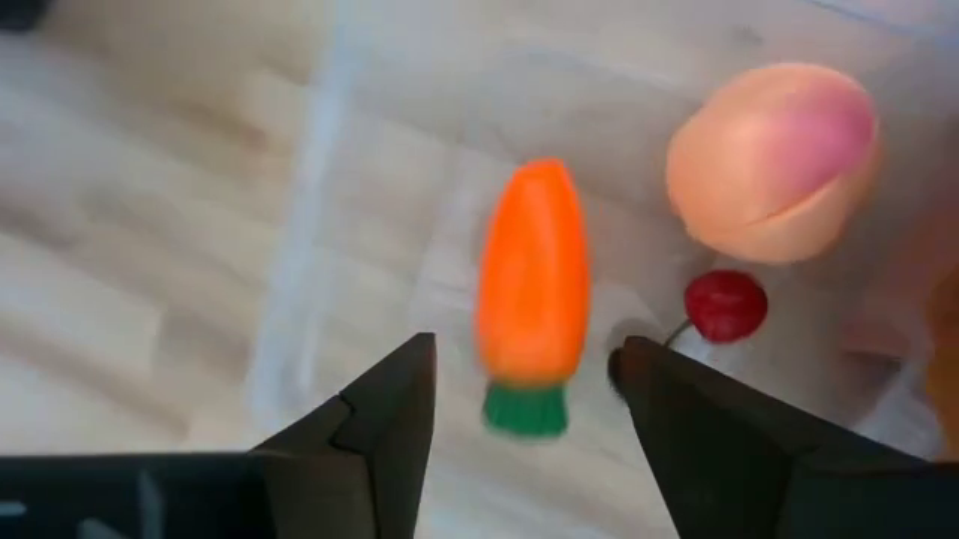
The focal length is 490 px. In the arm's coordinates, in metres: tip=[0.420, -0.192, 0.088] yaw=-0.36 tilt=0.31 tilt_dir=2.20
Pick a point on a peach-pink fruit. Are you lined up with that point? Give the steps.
Peach-pink fruit: at (773, 157)
Going straight down, the gripper lands at: (546, 305)
Gap right in the picture: about 0.059 m
Gap up in the picture: about 0.045 m
Picture right, in the arm's axes = (cos(yaw), sin(yaw)) = (cos(-0.36), sin(-0.36)) = (0.936, -0.352)
Picture up, in the arm's axes = (-sin(yaw), cos(yaw)) = (0.352, 0.936)
Move = gap right * picture right + gap up * picture up = 0.059 * (0.936, -0.352) + 0.045 * (0.352, 0.936) = (0.071, 0.021) m
Goal = tip + move = (0.420, -0.192) + (0.071, 0.021) = (0.491, -0.171) m
Length of the move = sqrt(0.071^2 + 0.021^2) = 0.074 m
Lined up (within 0.02 m)? 0.074 >= 0.02, so no
